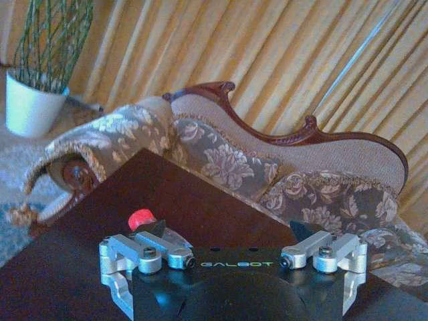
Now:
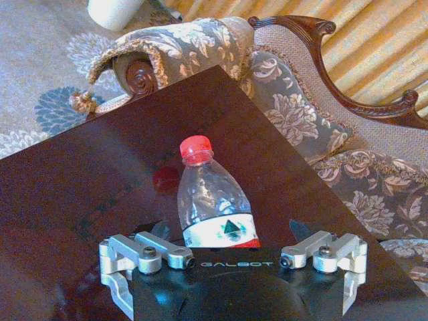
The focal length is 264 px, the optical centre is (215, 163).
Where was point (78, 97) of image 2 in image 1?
[16, 212]
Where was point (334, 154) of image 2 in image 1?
[273, 183]
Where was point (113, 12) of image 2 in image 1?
[34, 121]
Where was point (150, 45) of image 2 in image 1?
[80, 144]
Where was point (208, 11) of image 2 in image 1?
[126, 96]
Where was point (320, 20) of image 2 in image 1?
[221, 82]
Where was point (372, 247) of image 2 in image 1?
hidden
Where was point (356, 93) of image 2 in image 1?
[273, 128]
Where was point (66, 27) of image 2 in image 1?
out of view
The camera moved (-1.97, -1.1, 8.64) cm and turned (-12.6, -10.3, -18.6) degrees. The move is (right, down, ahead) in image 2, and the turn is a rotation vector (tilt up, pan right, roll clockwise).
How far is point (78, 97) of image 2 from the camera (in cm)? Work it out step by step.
Same point in image 1: (16, 212)
Lens distortion: small
With the camera's turn undone = (16, 212) rotated by (12.6, 10.3, 18.6) degrees = (85, 100)
Parallax in x = 85 - 78 = 7 px, too small to triangulate
Estimated depth: about 107.3 cm
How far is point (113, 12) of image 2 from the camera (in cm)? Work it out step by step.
Same point in image 1: (34, 121)
Lens distortion: small
With the camera's turn undone = (34, 121) rotated by (12.6, 10.3, 18.6) degrees = (116, 18)
Parallax in y = 18 - 12 = 6 px, too small to triangulate
Estimated depth: about 156.8 cm
